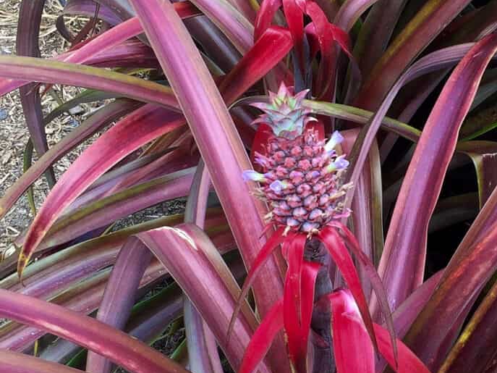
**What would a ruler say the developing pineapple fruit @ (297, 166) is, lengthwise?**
About 0.119 meters.

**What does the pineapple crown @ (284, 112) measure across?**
About 0.050 meters.

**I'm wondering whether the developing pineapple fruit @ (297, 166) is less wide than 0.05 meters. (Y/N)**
N.

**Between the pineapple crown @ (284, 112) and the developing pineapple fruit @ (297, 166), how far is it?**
About 0.044 meters.

